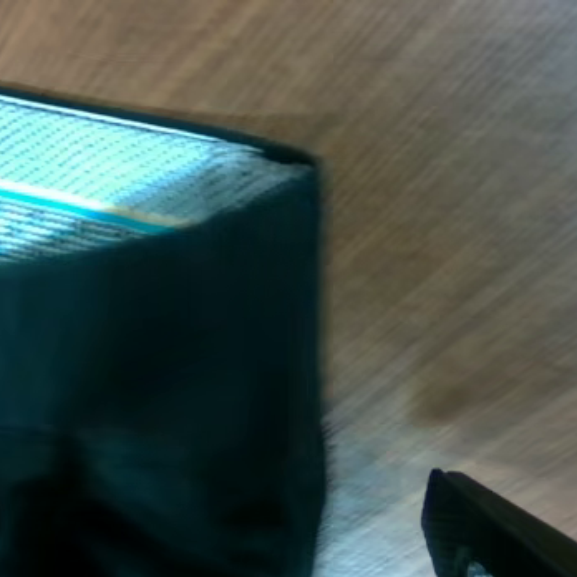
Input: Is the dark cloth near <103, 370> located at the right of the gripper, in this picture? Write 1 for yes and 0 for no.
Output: 0
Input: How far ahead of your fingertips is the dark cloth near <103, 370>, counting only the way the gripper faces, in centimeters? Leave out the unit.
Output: 2.9
